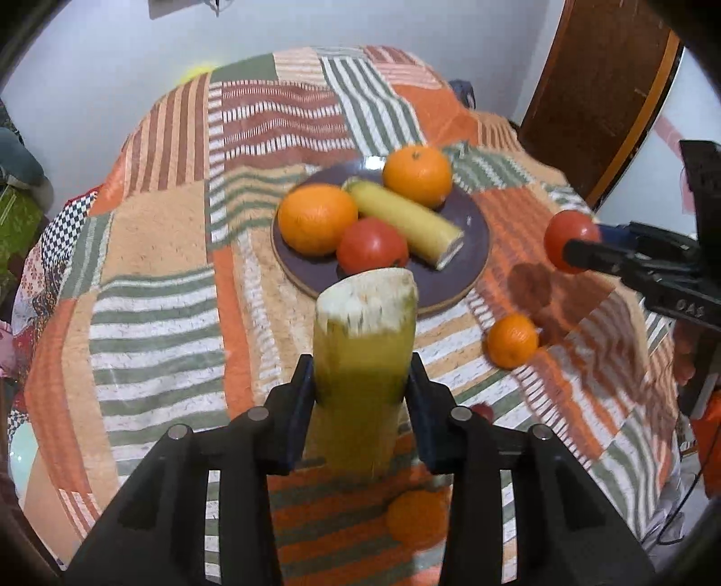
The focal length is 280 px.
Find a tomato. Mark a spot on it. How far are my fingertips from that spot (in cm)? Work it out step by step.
Where the fingertips would meet: at (360, 363), depth ≈ 13.1 cm
Tomato: at (371, 246), depth ≈ 17.5 cm
Ahead = object depth - fingertip depth = 17.5 - 13.1 = 4.4 cm
Right of the fingertips ≈ 0.7 cm
Down from the fingertips ≈ -6.3 cm
Straight-line distance = √(ahead² + right² + down²) = √(4.4² + 0.7² + (-6.3)²) = 7.7 cm
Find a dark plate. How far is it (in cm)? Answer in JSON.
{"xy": [478, 243], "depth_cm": 22.3}
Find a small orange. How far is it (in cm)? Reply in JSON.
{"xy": [512, 340], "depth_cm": 16.1}
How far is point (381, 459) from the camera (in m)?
0.115
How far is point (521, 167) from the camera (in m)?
0.324
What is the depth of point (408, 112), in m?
0.350
